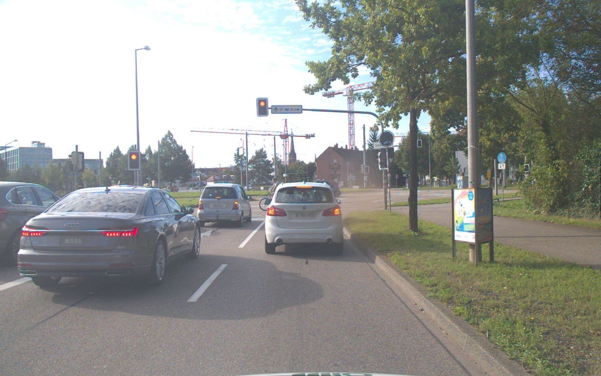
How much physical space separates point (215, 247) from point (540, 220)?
1011cm

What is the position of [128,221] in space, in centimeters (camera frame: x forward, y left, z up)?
(682, 239, -47)

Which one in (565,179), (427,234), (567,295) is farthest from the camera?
(565,179)

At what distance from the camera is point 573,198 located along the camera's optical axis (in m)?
15.0

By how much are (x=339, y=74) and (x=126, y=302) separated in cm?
1020

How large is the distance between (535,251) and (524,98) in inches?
330

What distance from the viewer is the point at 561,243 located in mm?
10604

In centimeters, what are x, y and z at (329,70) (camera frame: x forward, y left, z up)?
(1460, -70, 316)

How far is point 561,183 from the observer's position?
15268 millimetres

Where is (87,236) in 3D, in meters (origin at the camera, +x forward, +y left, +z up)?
(6.79, 2.92, -0.66)

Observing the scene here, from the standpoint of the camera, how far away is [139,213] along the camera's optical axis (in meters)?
7.30

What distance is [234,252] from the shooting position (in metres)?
11.7

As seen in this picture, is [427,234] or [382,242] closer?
[382,242]

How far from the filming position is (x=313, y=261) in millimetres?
10355

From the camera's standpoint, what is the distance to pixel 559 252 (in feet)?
31.1

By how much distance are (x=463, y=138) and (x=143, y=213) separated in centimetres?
3309

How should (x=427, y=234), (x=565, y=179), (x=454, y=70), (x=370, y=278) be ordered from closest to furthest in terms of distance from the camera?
(x=370, y=278) < (x=454, y=70) < (x=427, y=234) < (x=565, y=179)

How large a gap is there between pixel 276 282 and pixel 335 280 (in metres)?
0.98

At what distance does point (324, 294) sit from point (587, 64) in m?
9.22

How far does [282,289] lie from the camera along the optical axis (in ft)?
24.6

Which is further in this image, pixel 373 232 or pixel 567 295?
pixel 373 232

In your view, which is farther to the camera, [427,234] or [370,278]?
[427,234]

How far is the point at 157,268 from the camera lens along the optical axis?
294 inches
